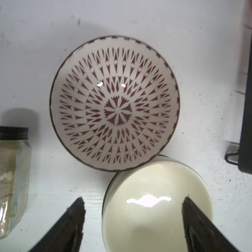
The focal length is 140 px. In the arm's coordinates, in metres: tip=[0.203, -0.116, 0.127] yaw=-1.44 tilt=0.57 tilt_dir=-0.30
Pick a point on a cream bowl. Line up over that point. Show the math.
Cream bowl: pixel (156, 218)
Going straight down, the gripper lands at: (119, 182)
Gap right in the image ≈ 0.056 m
Gap up in the image ≈ -0.060 m
Image right, in the arm's axes = (cos(yaw), sin(yaw)) = (cos(-1.44), sin(-1.44)) = (0.130, -0.991)
Image up, in the arm's axes = (-sin(yaw), cos(yaw)) = (0.991, 0.130)
Move = gap right * image right + gap up * image up = 0.056 * (0.130, -0.991) + (-0.060) * (0.991, 0.130) = (-0.052, -0.063) m
New position = tip + move = (0.203, -0.116) + (-0.052, -0.063) = (0.151, -0.179) m
Length of the move = sqrt((-0.052)^2 + (-0.063)^2) = 0.082 m
Lined up to begin with (within 0.02 m)? 0.082 >= 0.02, so no
